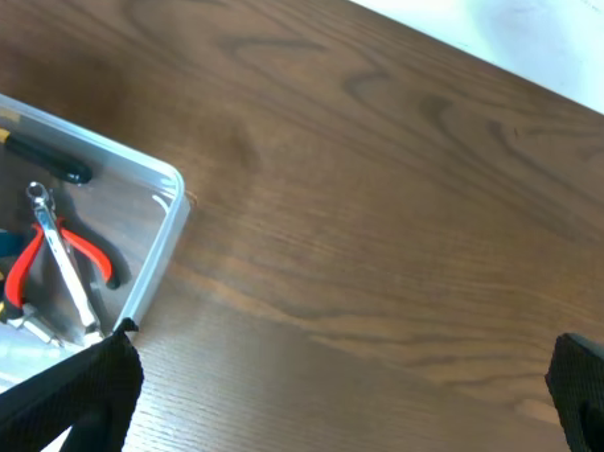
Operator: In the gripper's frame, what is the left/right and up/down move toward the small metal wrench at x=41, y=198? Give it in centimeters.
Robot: It's 27.3 centimeters to the left and 7.7 centimeters down.
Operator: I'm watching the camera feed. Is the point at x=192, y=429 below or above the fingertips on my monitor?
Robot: In the photo, the point at x=192, y=429 is below the fingertips.
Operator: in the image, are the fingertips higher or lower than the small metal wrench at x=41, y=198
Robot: In the image, the fingertips appear lower than the small metal wrench at x=41, y=198.
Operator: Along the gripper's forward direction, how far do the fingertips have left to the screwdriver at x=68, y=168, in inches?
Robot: About 11.9 inches, forward only.
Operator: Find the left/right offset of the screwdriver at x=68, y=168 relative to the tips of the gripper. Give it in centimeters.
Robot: Probably 25.6 centimeters to the left.
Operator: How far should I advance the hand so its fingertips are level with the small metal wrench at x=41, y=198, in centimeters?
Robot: Still 28.1 centimeters.
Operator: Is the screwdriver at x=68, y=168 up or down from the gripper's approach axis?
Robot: To aim directly at the screwdriver at x=68, y=168, the end effector must shift, in its own frame, down.
